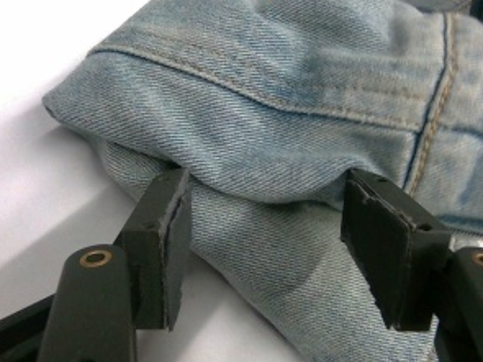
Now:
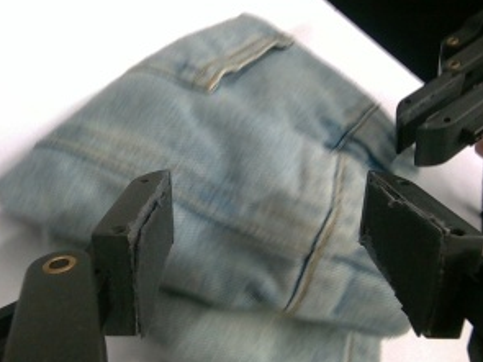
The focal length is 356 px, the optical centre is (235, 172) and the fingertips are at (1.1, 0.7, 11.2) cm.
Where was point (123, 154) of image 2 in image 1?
[184, 53]
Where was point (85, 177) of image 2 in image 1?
[146, 79]
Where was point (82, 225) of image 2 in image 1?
[144, 132]
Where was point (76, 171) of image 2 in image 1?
[135, 73]
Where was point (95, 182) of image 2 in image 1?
[158, 83]
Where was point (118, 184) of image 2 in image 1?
[183, 83]
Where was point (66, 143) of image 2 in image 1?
[120, 48]
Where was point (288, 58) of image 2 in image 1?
out of view
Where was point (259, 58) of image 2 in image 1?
out of view
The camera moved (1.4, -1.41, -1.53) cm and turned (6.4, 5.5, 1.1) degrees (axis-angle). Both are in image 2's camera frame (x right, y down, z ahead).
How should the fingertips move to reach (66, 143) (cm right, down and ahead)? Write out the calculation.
Same point in image 1: (120, 48)
Lens distortion: small
With the camera's turn undone = (120, 48) rotated by (-6.4, -5.5, -1.1) degrees = (83, 90)
Shift in y = 90 - 143 = -53 px
Pixels from centre = 90 - 172 = -82 px
Depth = (focal length · move down - pixels from centre · move ahead) / shift = (356 · (-1.41) - (-82) · (-1.53)) / (-53) = (-501.96 - 125.46) / (-53) = -627.42 / (-53) = 11.8 cm
Right of the camera = (x - centre x) · depth / focal length = (66 - 235) · 11.8 / 356 = -5.6 cm
Down from the camera = (y - centre y) · depth / focal length = (143 - 172) · 11.8 / 356 = -1.0 cm
Offset = (right, down, depth) - fingertips = (-5.6, -1.0, 11.8) - (1.1, 0.7, 11.2) = (-6.7, -1.7, 0.6) cm
Would closing now pinch that exact spot? no
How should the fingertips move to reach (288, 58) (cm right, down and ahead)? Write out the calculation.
Same point in image 1: out of view, so can't triangulate
Depth by eye ≈ 21.0 cm
Right of the camera = (x - centre x) · depth / focal length = (288 - 235) · 21.0 / 356 = 3.1 cm
Down from the camera = (y - centre y) · depth / focal length = (58 - 172) · 21.0 / 356 = -6.7 cm
Offset = (right, down, depth) - fingertips = (3.1, -6.7, 21.0) - (1.1, 0.7, 11.2) = (2.0, -7.4, 9.8) cm
Would closing now pinch that exact spot? no
